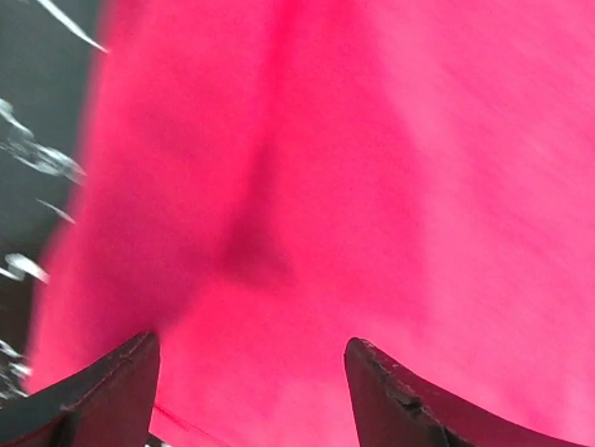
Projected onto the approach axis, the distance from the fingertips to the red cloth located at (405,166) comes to 3.6 cm.
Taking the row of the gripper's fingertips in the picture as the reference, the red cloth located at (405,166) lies above it.
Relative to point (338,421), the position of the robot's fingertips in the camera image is higher.
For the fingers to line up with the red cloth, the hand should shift 4.4 cm to the right.
